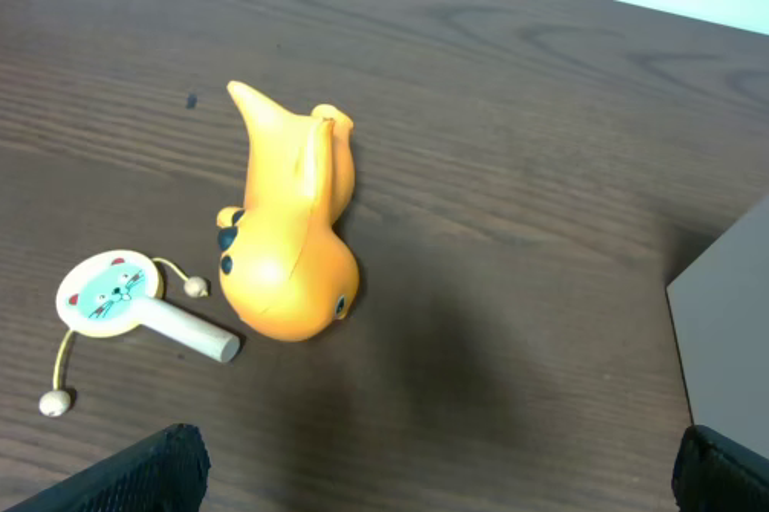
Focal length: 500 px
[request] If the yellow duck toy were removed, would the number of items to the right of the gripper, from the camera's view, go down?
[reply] no
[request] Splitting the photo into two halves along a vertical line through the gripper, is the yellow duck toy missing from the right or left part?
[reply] right
